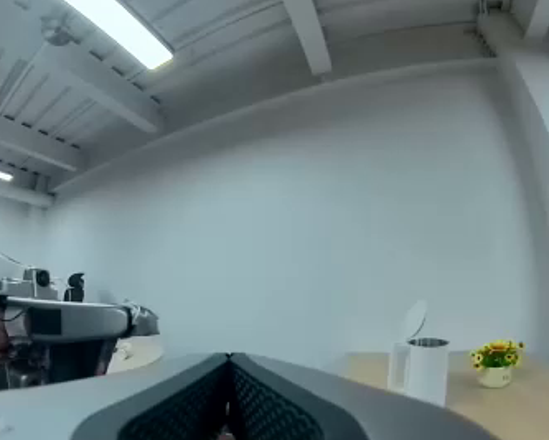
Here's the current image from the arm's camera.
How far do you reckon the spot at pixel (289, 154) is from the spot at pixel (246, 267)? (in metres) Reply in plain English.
The segment joining the spot at pixel (289, 154) and the spot at pixel (246, 267) has a length of 0.9 m.

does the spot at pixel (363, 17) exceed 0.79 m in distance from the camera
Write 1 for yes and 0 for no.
1

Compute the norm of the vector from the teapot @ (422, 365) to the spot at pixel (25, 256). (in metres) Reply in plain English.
The teapot @ (422, 365) and the spot at pixel (25, 256) sit about 5.4 m from each other.

